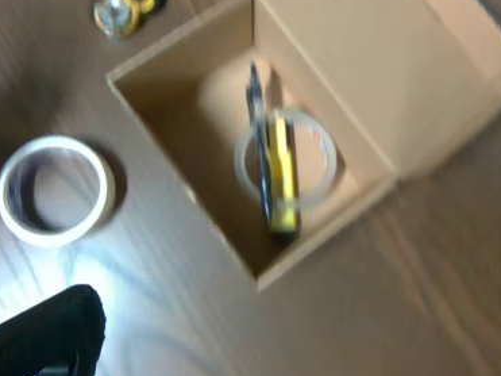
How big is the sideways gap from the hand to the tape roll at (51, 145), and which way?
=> 23.3 cm to the left, approximately.
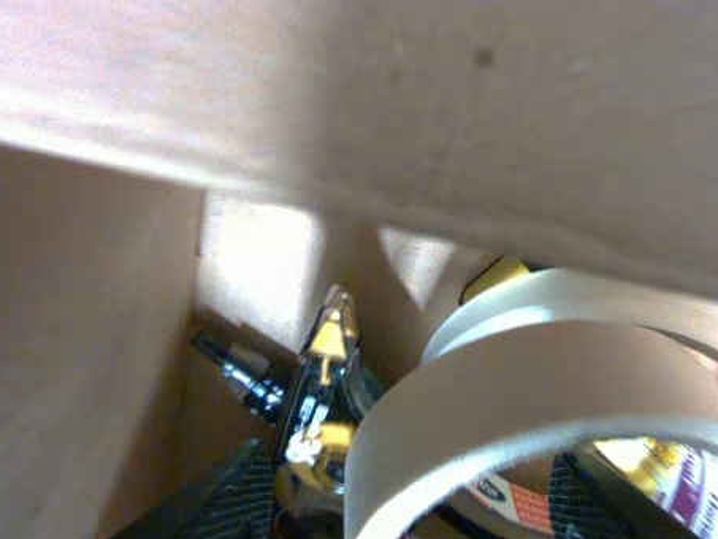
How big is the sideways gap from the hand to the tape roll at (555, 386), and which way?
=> 2.5 cm to the right, approximately.
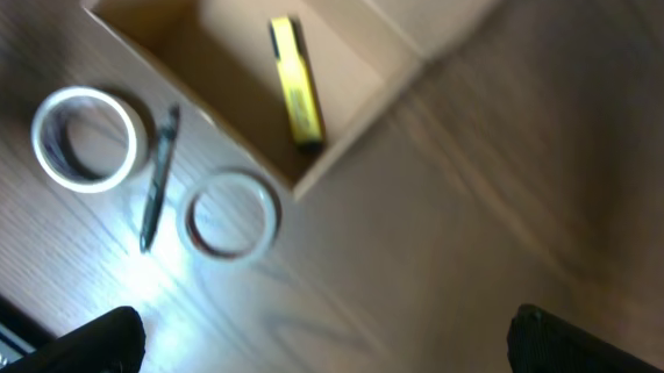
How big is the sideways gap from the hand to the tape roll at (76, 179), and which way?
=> 23.1 cm to the left, approximately.
